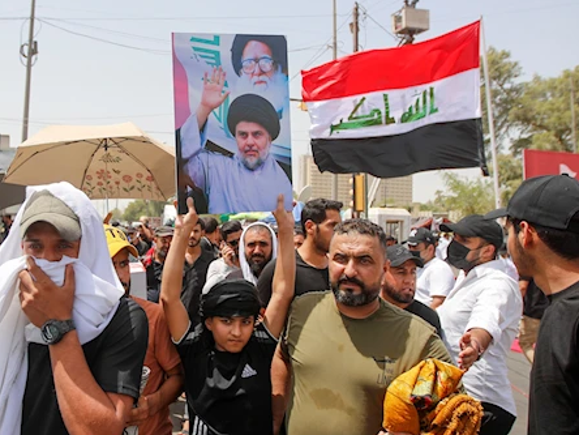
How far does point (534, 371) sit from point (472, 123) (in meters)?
3.89

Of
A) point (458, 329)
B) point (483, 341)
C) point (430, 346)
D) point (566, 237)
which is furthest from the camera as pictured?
point (458, 329)

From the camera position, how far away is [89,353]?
1.85m

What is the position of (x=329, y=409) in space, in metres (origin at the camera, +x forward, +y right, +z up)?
(2.45, 0.18, -0.85)

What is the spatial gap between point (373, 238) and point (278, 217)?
66cm

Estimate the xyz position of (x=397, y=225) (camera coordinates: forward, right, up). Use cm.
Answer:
(3142, 607, -44)

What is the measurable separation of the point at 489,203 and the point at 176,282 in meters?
47.0

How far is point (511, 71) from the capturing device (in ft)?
134

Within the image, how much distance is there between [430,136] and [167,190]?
8.80 feet

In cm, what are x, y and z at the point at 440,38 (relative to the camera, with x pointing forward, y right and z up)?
(583, 157, 187)

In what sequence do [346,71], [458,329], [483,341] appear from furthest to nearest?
[346,71], [458,329], [483,341]

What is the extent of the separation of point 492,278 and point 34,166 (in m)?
3.97

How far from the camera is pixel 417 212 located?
74.5m

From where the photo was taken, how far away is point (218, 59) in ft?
10.6

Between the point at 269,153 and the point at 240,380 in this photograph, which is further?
the point at 269,153

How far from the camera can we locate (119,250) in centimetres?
300

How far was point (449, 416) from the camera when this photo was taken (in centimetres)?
210

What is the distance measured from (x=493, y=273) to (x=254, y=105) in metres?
1.92

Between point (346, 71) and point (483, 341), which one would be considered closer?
point (483, 341)

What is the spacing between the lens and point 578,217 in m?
1.89

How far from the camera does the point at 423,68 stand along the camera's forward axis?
19.0 ft

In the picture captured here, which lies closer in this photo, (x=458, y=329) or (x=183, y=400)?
(x=458, y=329)

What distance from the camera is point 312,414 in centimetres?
248
